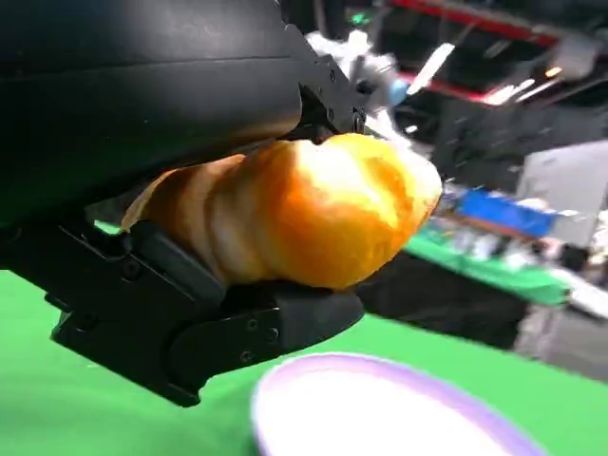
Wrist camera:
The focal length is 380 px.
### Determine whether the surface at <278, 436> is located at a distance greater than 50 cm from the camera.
no

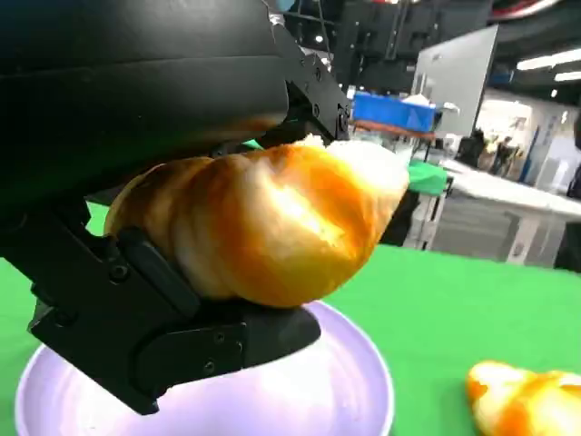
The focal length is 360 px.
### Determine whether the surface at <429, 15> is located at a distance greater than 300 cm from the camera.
no

